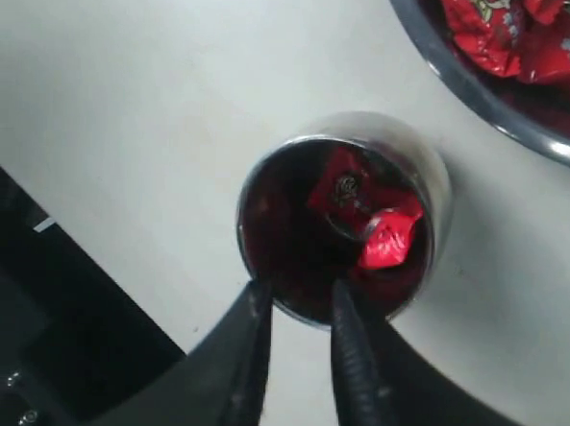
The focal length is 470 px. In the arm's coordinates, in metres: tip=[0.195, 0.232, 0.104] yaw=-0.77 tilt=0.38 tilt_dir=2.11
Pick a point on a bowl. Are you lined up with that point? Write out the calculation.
Bowl: at (532, 114)
Spot straight below the gripper: (389, 200)
Error right in the picture ~ 0.053 m
Error up in the picture ~ 0.046 m
Picture right, in the arm's axes = (cos(yaw), sin(yaw)) = (cos(-0.77), sin(-0.77)) = (0.718, -0.696)
Picture up, in the arm's axes = (-sin(yaw), cos(yaw)) = (0.696, 0.718)
Move = error right * picture right + error up * picture up = 0.053 * (0.718, -0.696) + 0.046 * (0.696, 0.718) = (0.070, -0.004) m
Goal = tip + move = (0.195, 0.232) + (0.070, -0.004) = (0.265, 0.228) m
Distance to move = sqrt(0.070**2 + (-0.004)**2) = 0.070 m
Lined up (within 0.02 m)? 0.070 >= 0.02, so no
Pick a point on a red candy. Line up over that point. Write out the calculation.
Red candy: at (485, 21)
Spot straight below the gripper: (389, 200)
Error right in the picture ~ 0.034 m
Error up in the picture ~ 0.077 m
Picture right, in the arm's axes = (cos(yaw), sin(yaw)) = (cos(-0.77), sin(-0.77)) = (0.718, -0.696)
Picture up, in the arm's axes = (-sin(yaw), cos(yaw)) = (0.696, 0.718)
Move = error right * picture right + error up * picture up = 0.034 * (0.718, -0.696) + 0.077 * (0.696, 0.718) = (0.078, 0.032) m
Goal = tip + move = (0.195, 0.232) + (0.078, 0.032) = (0.273, 0.264) m
Distance to move = sqrt(0.078**2 + 0.032**2) = 0.084 m
Lined up to begin with (within 0.02 m)? 0.084 >= 0.02, so no
